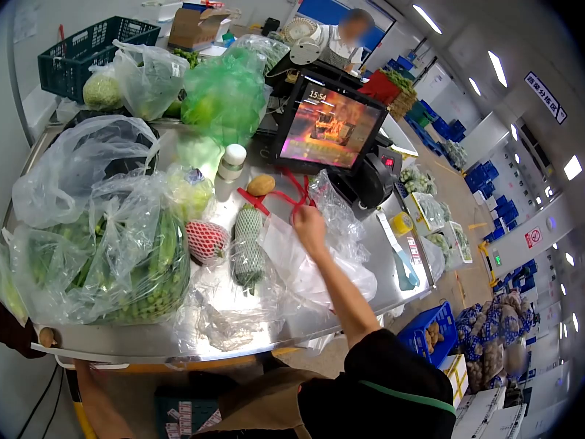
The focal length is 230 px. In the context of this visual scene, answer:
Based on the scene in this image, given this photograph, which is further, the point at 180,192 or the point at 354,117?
the point at 354,117

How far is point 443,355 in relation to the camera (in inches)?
57.63

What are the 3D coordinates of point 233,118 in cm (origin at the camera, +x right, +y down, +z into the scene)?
(-18.7, -32.8, 66.0)

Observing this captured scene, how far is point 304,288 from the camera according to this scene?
2.069 feet

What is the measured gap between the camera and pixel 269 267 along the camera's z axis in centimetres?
56.9

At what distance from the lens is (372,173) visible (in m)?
0.938

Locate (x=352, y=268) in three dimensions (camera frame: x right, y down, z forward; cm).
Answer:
(19.2, 15.5, 68.9)

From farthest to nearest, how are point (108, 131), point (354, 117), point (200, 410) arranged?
point (200, 410) → point (354, 117) → point (108, 131)

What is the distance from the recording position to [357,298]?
1.353 feet

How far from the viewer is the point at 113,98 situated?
52.8 cm

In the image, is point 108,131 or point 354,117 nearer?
point 108,131

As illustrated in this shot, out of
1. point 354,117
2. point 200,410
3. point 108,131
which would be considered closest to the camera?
point 108,131

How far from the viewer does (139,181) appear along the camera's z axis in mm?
414

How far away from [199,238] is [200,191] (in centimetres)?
11.6

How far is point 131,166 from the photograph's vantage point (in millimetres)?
471

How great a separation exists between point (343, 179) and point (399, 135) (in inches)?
44.35

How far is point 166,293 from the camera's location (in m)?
0.368

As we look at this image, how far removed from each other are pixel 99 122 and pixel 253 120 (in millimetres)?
528

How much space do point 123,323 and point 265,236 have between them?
0.404 metres

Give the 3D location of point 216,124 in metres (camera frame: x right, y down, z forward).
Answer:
(-0.254, -0.327, 0.688)

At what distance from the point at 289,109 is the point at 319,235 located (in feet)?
1.320

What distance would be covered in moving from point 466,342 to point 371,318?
2.498 metres
